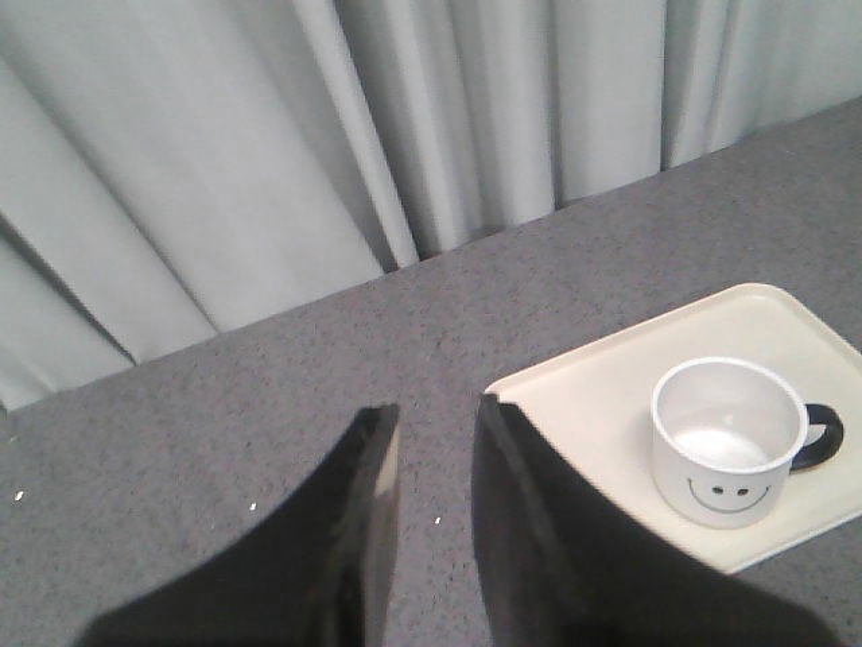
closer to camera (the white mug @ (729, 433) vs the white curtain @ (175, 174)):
the white mug
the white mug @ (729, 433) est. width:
4.6 inches
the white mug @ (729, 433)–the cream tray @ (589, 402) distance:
4.4 inches
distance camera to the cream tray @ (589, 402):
22.3 inches
